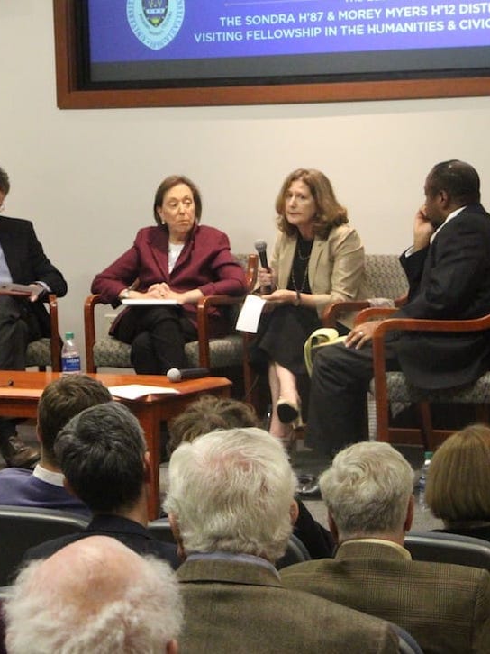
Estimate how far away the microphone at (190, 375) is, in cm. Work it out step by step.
Edge pixels: (166, 375), (210, 374)
True span parallel to the image plane ≈ 16.1 cm
Apparent span = √((210 - 166)² + (375 - 374)²) = 44 px
Focal length ≈ 1440 px
Depth = focal length × true span / apparent span = 1440 × 16.1 / 44 = 526.9 cm
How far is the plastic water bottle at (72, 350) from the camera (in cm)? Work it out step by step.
Edge pixels: (68, 331), (72, 373)
True span parallel to the image plane ≈ 16.7 cm
Apparent span = √((72 - 68)² + (373 - 331)²) = 42 px
Depth = focal length × true span / apparent span = 1440 × 16.7 / 42 = 572.6 cm
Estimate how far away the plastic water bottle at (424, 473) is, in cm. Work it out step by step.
Edge pixels: (429, 451), (418, 491)
True span parallel to the image plane ≈ 15.2 cm
Apparent span = √((429 - 418)² + (491 - 451)²) = 41 px
Depth = focal length × true span / apparent span = 1440 × 15.2 / 41 = 533.9 cm
